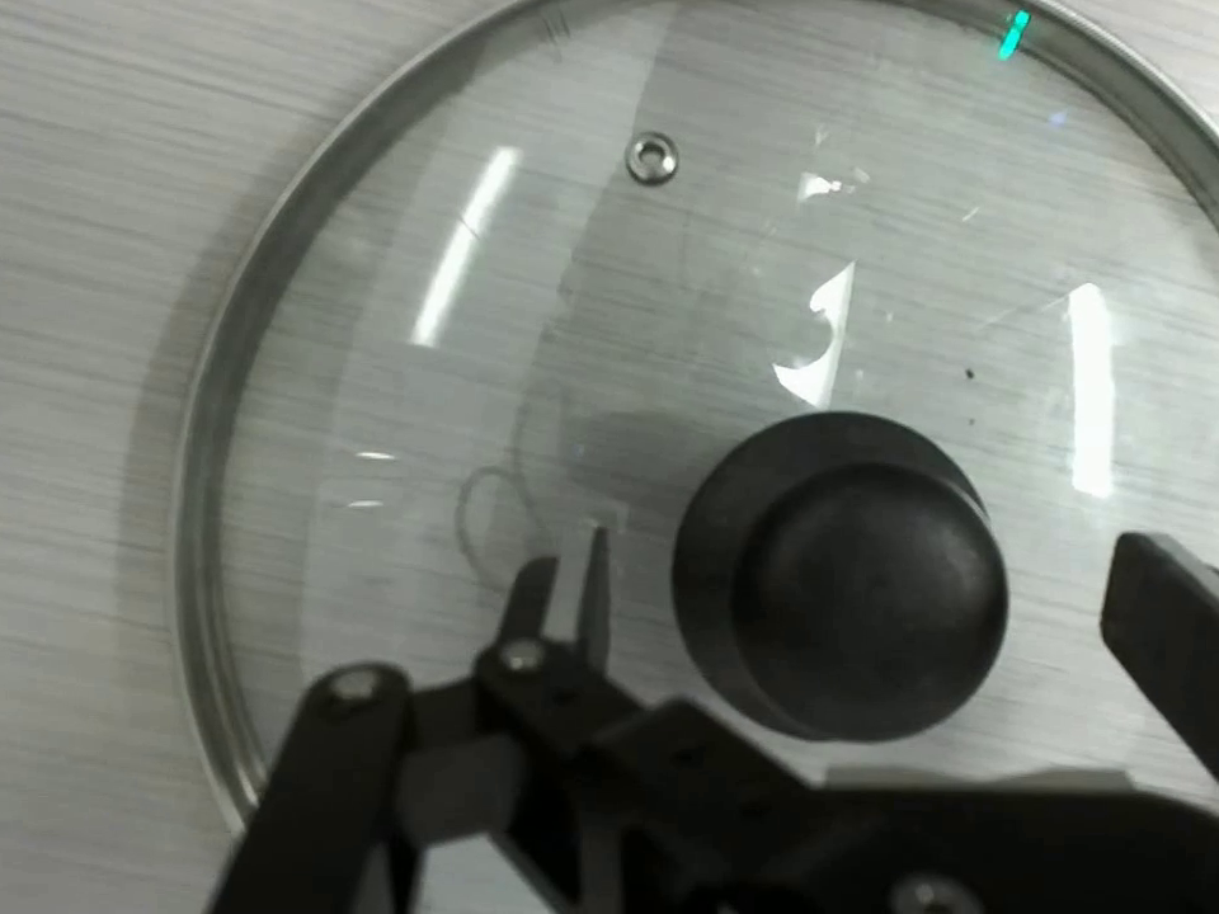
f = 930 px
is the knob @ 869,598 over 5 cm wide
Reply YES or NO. YES
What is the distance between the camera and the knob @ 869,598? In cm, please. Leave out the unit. 16.0
